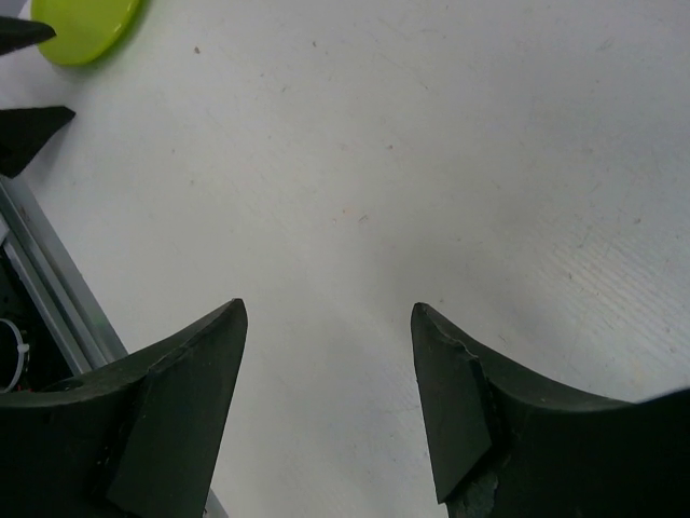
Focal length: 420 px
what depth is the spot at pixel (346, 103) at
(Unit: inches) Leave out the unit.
10.4
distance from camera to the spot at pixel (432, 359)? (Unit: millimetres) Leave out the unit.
116
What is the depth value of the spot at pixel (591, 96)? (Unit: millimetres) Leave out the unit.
207
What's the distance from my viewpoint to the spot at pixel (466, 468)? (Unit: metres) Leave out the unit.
0.085
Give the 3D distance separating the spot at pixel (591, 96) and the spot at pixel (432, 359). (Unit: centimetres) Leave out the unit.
17.2
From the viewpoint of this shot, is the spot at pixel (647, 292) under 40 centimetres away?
Yes
